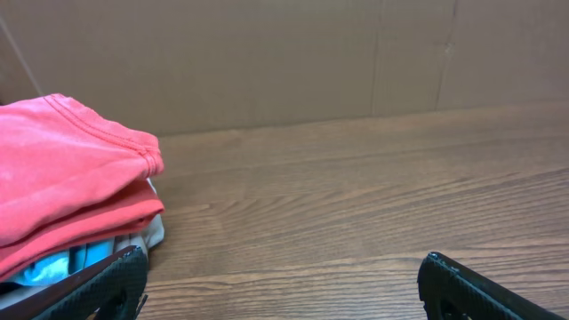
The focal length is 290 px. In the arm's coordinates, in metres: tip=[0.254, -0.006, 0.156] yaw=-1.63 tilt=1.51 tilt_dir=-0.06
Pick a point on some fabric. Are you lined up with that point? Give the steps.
Fabric: pixel (62, 212)
Going straight down, the gripper lands: below the image
Offset right in the image ≈ -0.175 m
Offset up in the image ≈ 0.105 m
Image right, in the arm's axes = (cos(yaw), sin(yaw)) = (cos(-1.63), sin(-1.63)) = (-0.059, -0.998)
Image up, in the arm's axes = (-sin(yaw), cos(yaw)) = (0.998, -0.059)
Move = offset right · image right + offset up · image up = -0.175 · (-0.059, -0.998) + 0.105 · (0.998, -0.059) = (0.115, 0.168) m
Target = tip + move = (0.254, -0.006) + (0.115, 0.168) = (0.369, 0.162) m
Distance to move = √(0.115² + 0.168²) = 0.204 m
Lined up (within 0.02 m)? 0.204 ≥ 0.02, so no
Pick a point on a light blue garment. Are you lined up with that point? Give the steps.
Light blue garment: pixel (64, 262)
Going straight down, the gripper lands: below the image
Offset right in the image ≈ -0.178 m
Offset up in the image ≈ 0.089 m
Image right, in the arm's axes = (cos(yaw), sin(yaw)) = (cos(-1.63), sin(-1.63)) = (-0.059, -0.998)
Image up, in the arm's axes = (-sin(yaw), cos(yaw)) = (0.998, -0.059)
Move = offset right · image right + offset up · image up = -0.178 · (-0.059, -0.998) + 0.089 · (0.998, -0.059) = (0.099, 0.172) m
Target = tip + move = (0.254, -0.006) + (0.099, 0.172) = (0.353, 0.166) m
Distance to move = √(0.099² + 0.172²) = 0.198 m
Lined up (within 0.02 m)? 0.198 ≥ 0.02, so no
